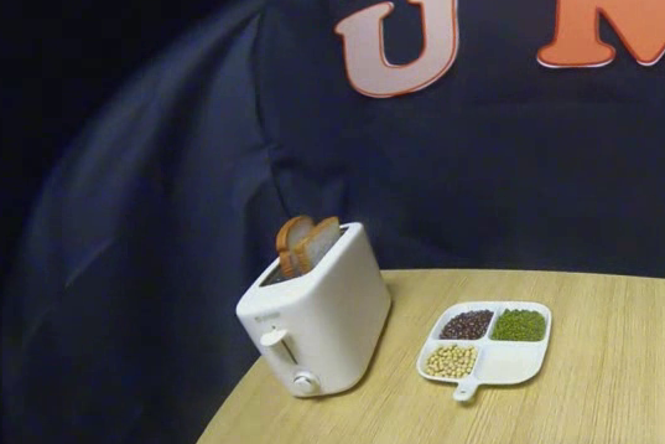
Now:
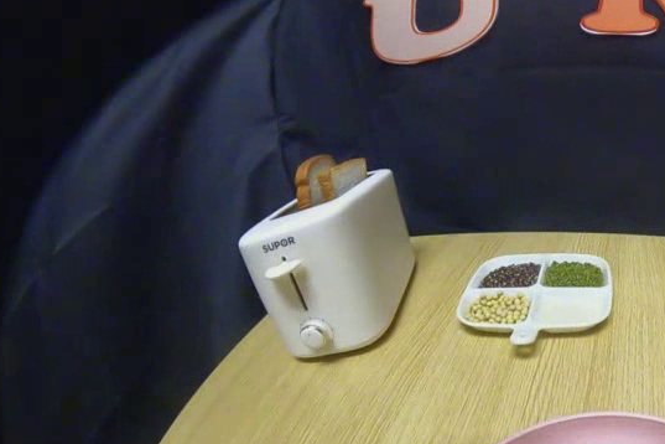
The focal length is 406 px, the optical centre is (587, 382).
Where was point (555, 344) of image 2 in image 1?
[493, 394]
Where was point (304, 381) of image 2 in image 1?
[300, 415]
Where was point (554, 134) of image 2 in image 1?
[519, 172]
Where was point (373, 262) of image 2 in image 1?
[347, 325]
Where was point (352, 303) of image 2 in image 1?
[333, 357]
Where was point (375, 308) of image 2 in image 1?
[352, 360]
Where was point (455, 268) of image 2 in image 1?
[424, 311]
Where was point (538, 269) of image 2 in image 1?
[490, 318]
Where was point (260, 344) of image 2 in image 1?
[264, 376]
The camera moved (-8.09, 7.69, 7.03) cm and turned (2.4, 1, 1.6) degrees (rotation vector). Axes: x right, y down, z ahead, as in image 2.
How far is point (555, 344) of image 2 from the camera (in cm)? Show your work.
In image 1: (493, 394)
Lens distortion: too large to triangulate
Depth ≈ 36.5 cm
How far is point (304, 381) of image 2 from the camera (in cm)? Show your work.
In image 1: (300, 415)
Lens distortion: too large to triangulate
Depth ≈ 33.1 cm
